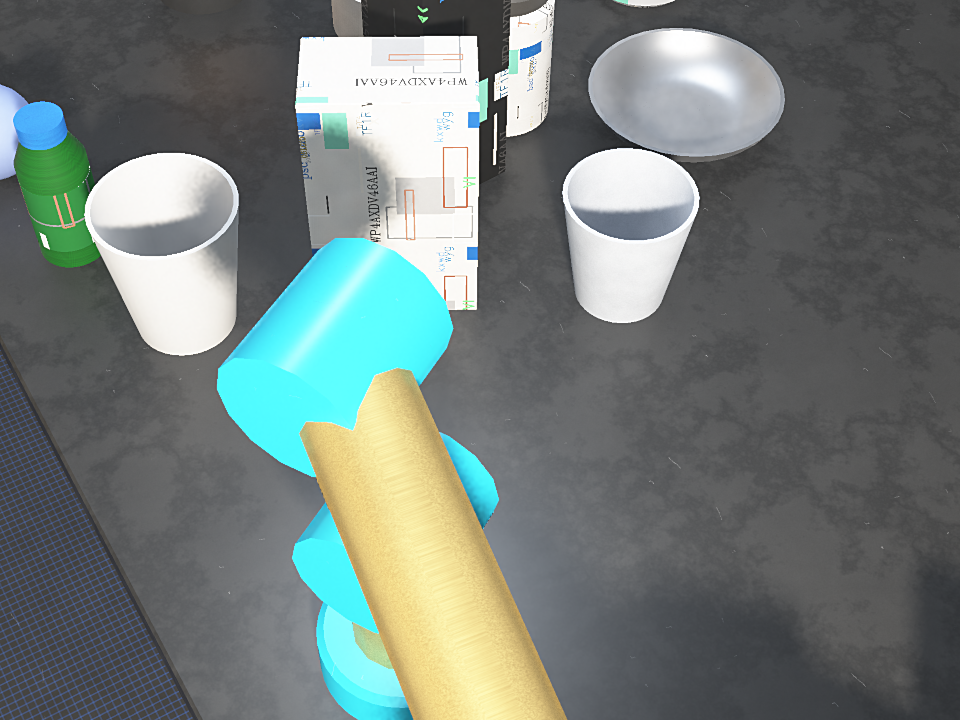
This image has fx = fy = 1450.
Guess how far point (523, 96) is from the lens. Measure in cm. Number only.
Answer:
101.1
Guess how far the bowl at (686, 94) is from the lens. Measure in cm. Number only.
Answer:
107.0
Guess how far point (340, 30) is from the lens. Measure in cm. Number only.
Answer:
110.4
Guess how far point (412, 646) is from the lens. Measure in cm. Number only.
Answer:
53.2
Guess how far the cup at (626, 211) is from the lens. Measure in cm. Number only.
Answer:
94.0
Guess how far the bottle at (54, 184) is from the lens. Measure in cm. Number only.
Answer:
90.1
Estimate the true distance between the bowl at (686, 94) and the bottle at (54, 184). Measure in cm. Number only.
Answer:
45.9
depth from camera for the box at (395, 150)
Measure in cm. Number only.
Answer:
82.9
